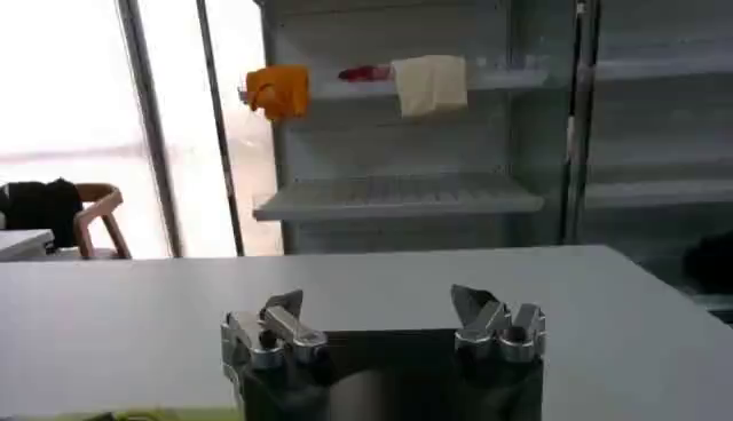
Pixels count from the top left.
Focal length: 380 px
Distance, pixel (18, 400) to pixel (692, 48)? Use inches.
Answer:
72.6 in
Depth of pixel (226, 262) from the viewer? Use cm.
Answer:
64.9 cm
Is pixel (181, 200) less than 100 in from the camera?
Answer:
yes
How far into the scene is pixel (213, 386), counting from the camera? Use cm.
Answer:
35.7 cm
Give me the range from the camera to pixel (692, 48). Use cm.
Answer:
127.0 cm
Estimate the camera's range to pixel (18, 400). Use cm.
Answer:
35.4 cm
